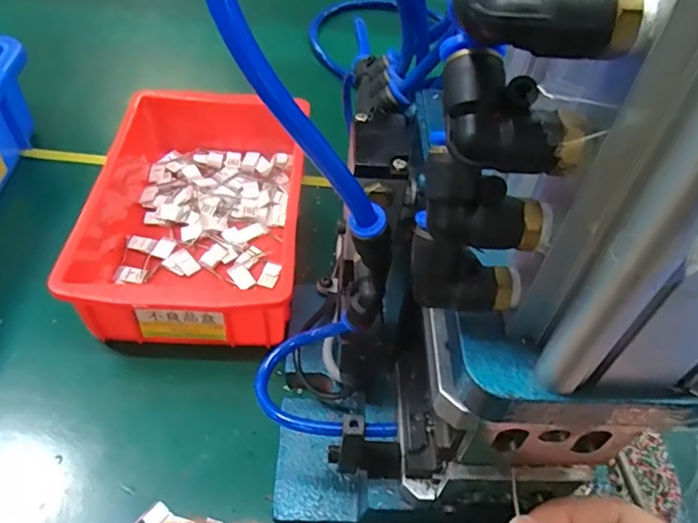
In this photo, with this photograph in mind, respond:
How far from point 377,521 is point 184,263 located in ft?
0.683

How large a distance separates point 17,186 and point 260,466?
30.2 cm

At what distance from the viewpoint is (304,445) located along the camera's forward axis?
0.294 m

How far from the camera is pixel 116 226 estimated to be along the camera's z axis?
0.376m

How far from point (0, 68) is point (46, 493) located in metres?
0.304

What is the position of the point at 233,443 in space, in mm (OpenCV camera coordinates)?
(-65, 103, 310)

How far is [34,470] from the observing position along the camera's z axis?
28.8 centimetres

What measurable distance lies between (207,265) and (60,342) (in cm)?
10.1

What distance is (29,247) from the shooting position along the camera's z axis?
1.329 ft

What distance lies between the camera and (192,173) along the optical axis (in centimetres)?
42.9

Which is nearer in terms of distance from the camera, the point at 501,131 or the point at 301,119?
the point at 501,131

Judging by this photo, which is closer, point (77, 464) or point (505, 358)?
point (505, 358)

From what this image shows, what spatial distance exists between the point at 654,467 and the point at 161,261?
32.6cm

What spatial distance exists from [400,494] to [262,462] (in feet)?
0.276

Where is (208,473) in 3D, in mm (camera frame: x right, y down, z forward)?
(-76, 116, 298)

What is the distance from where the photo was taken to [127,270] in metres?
0.369

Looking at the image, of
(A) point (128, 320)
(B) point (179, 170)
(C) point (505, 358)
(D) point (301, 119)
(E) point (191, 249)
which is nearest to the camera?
(C) point (505, 358)

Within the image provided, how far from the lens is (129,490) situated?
287 millimetres

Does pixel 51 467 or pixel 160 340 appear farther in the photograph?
pixel 160 340

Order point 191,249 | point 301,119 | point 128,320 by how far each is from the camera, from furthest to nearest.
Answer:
point 191,249 → point 128,320 → point 301,119

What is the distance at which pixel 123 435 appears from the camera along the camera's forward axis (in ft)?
1.006

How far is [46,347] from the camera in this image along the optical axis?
0.335 metres

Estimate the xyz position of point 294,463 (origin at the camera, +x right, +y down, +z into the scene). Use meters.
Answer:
(-0.028, 0.107, 0.288)
